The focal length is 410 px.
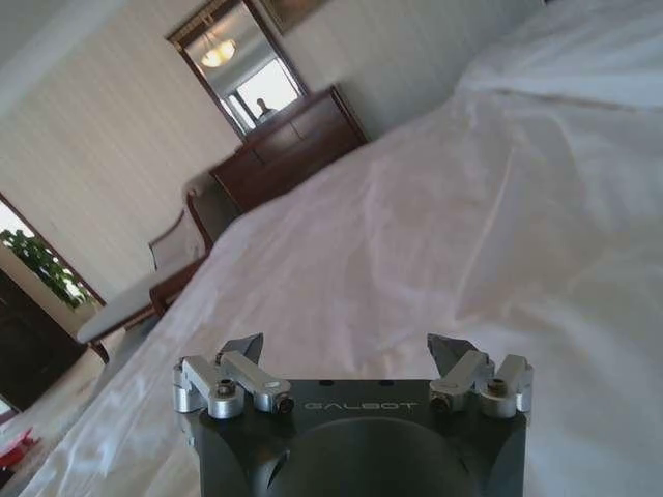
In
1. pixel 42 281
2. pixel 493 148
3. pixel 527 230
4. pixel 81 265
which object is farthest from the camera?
pixel 42 281

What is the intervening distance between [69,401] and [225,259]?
10.173 ft

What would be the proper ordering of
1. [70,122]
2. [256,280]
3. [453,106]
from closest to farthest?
1. [256,280]
2. [453,106]
3. [70,122]

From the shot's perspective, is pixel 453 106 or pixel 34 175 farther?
pixel 34 175

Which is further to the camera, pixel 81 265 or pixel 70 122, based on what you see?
pixel 81 265

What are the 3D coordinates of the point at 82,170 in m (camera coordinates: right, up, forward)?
(-2.274, 0.769, 3.750)

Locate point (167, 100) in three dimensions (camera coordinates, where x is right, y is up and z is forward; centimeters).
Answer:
(-135.7, 129.4, 343.4)

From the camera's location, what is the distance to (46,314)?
4.577m

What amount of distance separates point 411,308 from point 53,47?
4.068 m

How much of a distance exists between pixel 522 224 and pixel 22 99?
4408mm

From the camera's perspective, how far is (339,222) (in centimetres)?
84.8

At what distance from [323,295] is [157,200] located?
362.2 centimetres

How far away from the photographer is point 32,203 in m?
3.927

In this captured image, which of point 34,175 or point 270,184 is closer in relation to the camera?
point 270,184

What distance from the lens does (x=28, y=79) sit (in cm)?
342.1

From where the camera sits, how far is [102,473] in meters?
0.531

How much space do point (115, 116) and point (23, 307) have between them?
2475 millimetres

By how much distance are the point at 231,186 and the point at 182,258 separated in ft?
2.803

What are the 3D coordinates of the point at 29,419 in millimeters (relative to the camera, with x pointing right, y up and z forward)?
(-2653, -1492, 3600)

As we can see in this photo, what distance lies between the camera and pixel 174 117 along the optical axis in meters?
3.483

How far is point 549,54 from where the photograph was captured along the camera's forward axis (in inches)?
29.45

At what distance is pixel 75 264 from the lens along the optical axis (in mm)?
4174

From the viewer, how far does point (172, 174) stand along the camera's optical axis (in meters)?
3.699
